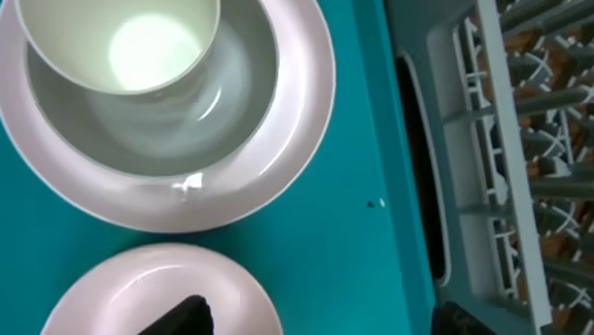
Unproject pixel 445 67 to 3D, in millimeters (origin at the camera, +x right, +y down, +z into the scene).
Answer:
(84, -56, 229)

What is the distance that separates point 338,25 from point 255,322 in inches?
7.60

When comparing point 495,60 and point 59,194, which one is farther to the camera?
point 59,194

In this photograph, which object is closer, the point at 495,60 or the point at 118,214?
the point at 495,60

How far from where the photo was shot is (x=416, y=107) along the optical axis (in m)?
0.261

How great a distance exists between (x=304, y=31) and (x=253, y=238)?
13.3cm

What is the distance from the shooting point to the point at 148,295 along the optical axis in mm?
247

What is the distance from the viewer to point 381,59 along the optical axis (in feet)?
0.886

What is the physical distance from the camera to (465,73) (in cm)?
22.3

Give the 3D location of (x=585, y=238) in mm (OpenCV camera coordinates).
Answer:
(212, 52, 290)

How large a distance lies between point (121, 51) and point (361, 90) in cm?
14.8

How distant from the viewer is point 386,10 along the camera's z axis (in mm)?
270

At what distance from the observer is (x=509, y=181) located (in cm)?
18.9

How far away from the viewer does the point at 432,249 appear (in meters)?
0.268

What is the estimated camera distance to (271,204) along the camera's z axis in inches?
10.56

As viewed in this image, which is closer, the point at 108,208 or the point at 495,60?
the point at 495,60

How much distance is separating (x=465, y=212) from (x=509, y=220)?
32 millimetres

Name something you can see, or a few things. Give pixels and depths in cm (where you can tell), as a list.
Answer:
- smaller plate (105, 304): 24.2 cm
- large plate (311, 81): 26.0 cm
- teal tray (348, 261): 27.6 cm
- bowl (234, 107): 26.1 cm
- cup (118, 16)
